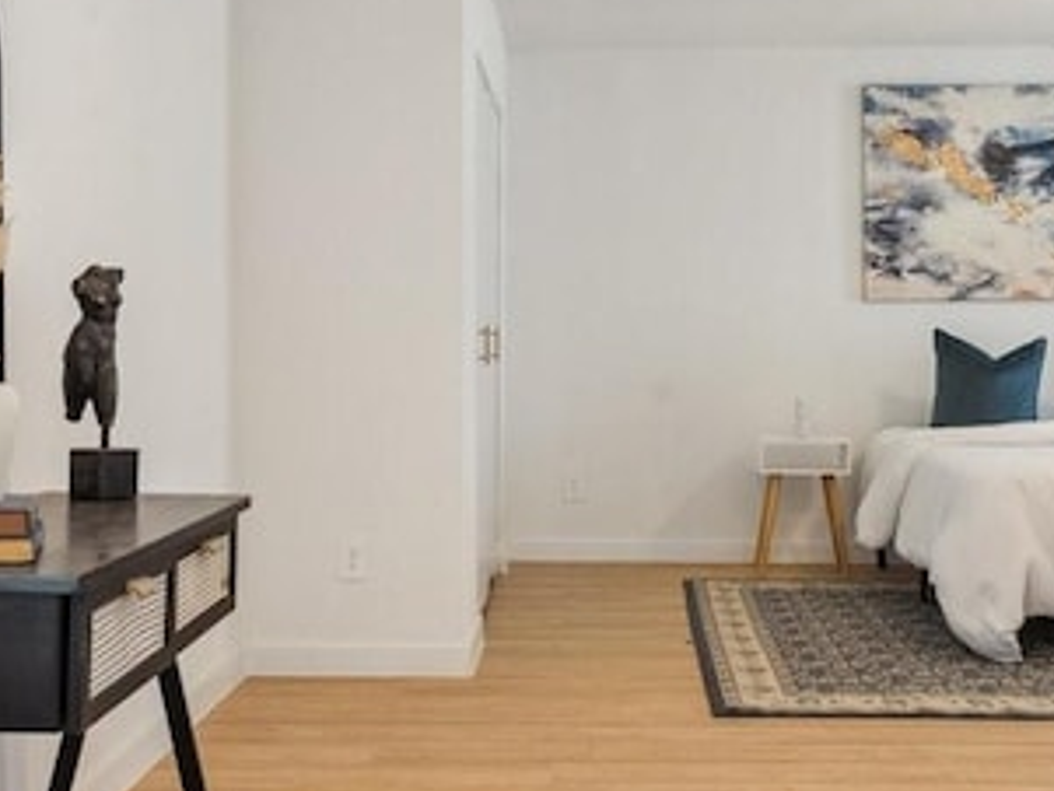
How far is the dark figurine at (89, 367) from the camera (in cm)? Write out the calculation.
Opposite edges: (109, 265), (99, 446)
Physical size ≈ 31.9 cm
Size in pixels = √((109 - 99)² + (446 - 265)²) = 181 px
Focal length ≈ 1340 px
Depth = focal length · physical size / size in pixels = 1340 · 31.9 / 181 = 236.2 cm
